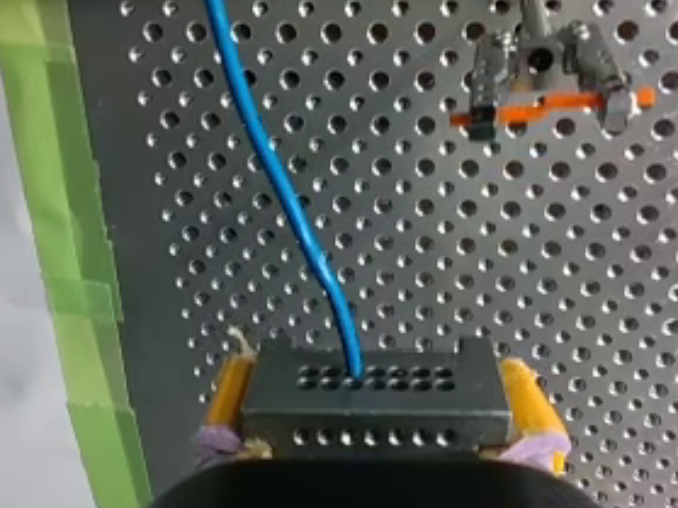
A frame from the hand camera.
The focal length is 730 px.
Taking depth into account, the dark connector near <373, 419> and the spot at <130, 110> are 27.9 centimeters apart.
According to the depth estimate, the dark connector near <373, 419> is 10.9 centimeters from the camera.
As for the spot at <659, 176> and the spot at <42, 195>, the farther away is the spot at <42, 195>.
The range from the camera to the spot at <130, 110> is 35.2 centimeters.
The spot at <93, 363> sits 43.7 centimeters from the camera.
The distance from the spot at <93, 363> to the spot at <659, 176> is 32.5 centimeters.
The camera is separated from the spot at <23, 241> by 40.5 centimeters.
